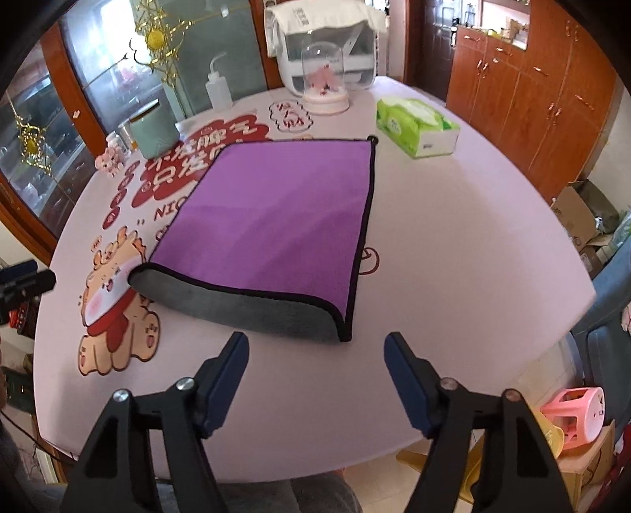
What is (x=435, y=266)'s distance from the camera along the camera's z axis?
25.3 cm

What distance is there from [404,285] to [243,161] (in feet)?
1.08

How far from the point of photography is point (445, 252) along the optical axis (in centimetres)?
26.0

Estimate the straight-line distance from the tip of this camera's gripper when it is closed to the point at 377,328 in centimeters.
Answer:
11.5

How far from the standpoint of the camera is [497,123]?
3.898ft

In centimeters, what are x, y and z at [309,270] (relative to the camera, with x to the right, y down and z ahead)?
(-0.7, -0.1, 26.0)

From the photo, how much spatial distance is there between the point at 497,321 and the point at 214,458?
0.34 metres

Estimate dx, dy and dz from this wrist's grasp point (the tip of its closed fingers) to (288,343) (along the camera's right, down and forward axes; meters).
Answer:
(-0.028, 0.034, 0.098)

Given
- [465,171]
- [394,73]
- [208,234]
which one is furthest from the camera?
[394,73]

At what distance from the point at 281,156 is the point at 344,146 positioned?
0.357 feet

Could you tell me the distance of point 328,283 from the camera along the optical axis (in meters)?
0.25

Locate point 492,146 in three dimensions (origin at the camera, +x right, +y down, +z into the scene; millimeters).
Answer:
(391, -277, 374)

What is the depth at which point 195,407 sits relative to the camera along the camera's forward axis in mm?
64

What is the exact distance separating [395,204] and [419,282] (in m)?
0.12

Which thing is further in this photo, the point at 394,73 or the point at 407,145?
the point at 394,73

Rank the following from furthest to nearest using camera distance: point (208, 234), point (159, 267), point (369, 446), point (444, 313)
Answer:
point (208, 234), point (159, 267), point (444, 313), point (369, 446)

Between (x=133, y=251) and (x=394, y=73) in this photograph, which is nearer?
(x=133, y=251)

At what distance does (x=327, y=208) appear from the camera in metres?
0.30

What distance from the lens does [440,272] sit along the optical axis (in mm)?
249

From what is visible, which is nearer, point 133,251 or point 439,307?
point 439,307

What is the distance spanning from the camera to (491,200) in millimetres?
297

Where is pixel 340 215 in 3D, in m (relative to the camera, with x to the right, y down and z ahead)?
(0.031, -0.070, 0.295)

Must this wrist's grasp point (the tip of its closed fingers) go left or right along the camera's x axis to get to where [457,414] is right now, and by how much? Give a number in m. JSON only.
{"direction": "right", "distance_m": 0.043}

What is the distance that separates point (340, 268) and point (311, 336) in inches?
3.17

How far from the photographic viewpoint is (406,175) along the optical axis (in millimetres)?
330

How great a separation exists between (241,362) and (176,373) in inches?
7.11

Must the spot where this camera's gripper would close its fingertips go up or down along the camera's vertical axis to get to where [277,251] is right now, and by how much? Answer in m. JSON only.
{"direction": "up", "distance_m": 0.059}
